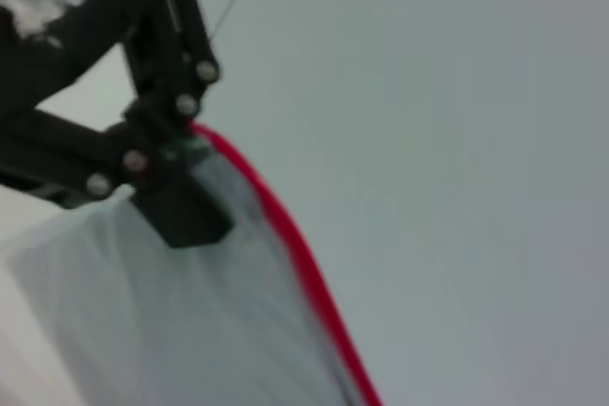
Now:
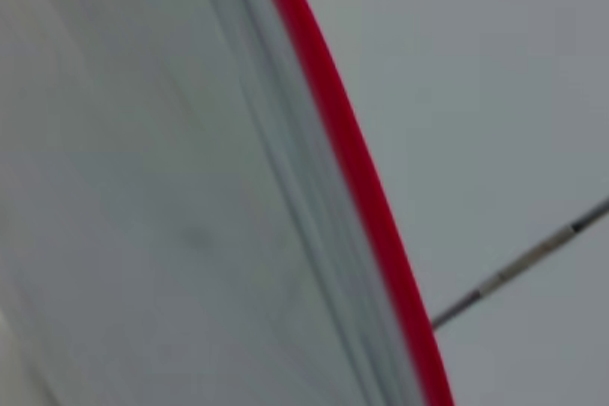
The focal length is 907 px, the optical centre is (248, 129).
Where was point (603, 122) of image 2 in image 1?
out of view
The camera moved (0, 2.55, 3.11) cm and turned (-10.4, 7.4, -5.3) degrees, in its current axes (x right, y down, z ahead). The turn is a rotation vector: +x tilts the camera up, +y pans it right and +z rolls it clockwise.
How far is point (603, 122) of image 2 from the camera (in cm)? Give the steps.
In image 1: out of view, so can't triangulate
Estimated depth ~ 24.9 cm
